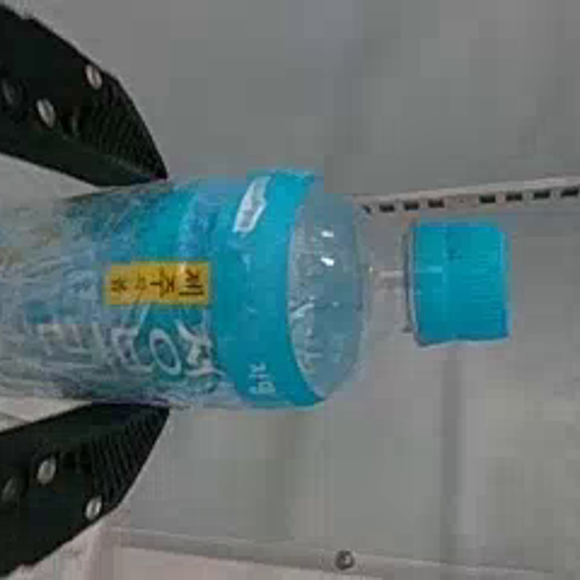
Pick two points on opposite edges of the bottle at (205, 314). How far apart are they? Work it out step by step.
Real size ≈ 5.6 cm
Edges: (205, 180), (205, 404)
Size in the image = 404 - 180 = 224 px
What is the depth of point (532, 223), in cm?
28.6
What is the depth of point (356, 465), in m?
0.277
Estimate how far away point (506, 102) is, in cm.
22.9
